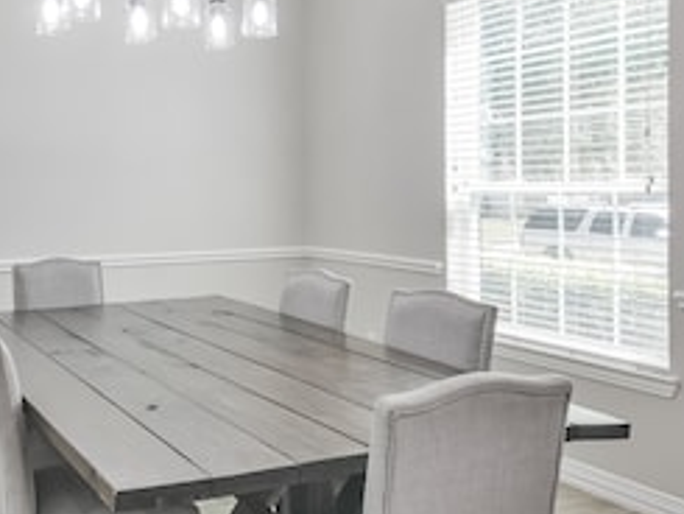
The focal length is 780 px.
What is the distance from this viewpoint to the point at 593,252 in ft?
11.4

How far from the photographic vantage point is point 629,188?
3.32m

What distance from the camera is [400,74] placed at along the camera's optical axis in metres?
4.35

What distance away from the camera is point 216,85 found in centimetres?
469

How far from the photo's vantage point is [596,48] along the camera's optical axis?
3.38 m

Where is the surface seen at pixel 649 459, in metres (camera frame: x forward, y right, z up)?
(3.34, 1.12, -0.75)

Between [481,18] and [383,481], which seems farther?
[481,18]

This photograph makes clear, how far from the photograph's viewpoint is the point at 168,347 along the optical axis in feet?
8.06

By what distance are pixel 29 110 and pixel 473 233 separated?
7.88 feet

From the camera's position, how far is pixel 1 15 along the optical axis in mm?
3810

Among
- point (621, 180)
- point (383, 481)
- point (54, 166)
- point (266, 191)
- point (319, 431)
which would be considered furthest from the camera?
point (266, 191)

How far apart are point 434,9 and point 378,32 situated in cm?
48

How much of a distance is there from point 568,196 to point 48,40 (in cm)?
272

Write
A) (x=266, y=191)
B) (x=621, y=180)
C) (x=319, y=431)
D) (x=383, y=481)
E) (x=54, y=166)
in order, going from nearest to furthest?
1. (x=383, y=481)
2. (x=319, y=431)
3. (x=621, y=180)
4. (x=54, y=166)
5. (x=266, y=191)

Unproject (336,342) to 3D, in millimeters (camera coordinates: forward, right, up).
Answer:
(2606, -39, -268)

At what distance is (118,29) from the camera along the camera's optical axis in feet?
13.9

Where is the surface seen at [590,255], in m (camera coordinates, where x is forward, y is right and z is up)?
(3.50, 0.98, 0.02)

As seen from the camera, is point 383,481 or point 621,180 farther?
point 621,180

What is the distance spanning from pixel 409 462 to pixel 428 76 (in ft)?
10.2

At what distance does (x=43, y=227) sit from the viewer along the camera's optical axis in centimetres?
407

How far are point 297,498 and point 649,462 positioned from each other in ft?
5.86

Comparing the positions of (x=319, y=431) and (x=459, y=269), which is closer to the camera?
(x=319, y=431)

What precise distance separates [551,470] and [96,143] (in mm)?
3344
